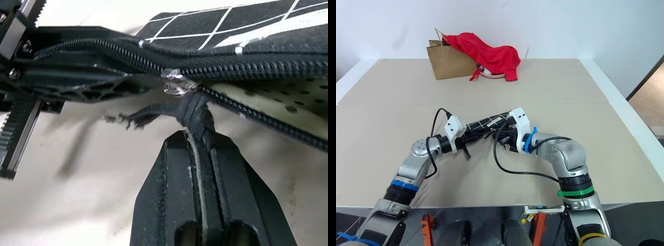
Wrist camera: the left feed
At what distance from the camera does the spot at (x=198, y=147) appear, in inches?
3.0
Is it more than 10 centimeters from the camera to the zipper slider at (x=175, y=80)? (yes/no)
No.
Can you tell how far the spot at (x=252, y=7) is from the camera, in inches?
4.7
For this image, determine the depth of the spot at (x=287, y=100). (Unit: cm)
7.4
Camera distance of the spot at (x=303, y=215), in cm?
11.8
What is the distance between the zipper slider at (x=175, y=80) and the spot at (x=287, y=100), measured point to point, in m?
0.032
